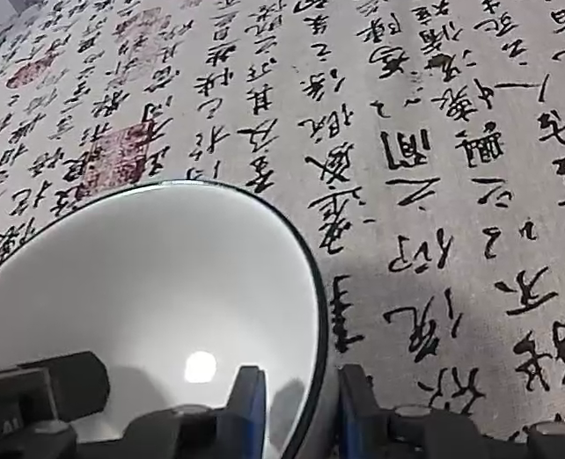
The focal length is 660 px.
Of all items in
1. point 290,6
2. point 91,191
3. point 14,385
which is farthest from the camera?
point 290,6

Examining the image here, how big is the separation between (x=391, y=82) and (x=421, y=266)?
0.10m

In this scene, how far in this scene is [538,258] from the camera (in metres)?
0.19

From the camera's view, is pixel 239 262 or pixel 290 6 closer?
pixel 239 262

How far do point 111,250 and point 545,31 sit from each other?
209 mm

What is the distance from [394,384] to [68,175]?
22.2 cm

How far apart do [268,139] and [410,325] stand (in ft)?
0.40

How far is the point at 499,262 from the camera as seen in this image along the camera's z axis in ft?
0.64

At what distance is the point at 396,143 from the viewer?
24.9 centimetres

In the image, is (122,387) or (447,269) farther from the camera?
(447,269)

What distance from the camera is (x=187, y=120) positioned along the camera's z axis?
322 mm

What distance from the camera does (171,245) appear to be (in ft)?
0.56

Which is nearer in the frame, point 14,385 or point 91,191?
point 14,385

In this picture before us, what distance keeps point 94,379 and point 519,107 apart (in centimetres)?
18.0

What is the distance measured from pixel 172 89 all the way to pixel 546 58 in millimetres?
198

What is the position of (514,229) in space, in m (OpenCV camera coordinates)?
(0.074, 0.000, 0.200)

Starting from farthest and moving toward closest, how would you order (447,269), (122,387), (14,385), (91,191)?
(91,191) → (447,269) → (122,387) → (14,385)

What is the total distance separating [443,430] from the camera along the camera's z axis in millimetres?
92

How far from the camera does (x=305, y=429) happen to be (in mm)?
107

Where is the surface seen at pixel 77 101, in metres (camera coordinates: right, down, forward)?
(-0.129, -0.080, 0.393)

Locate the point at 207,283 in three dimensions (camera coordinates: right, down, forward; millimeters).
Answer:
(-20, 14, 169)

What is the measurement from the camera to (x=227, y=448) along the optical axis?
3.72 inches

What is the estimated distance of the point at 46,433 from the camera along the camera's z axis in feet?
0.28
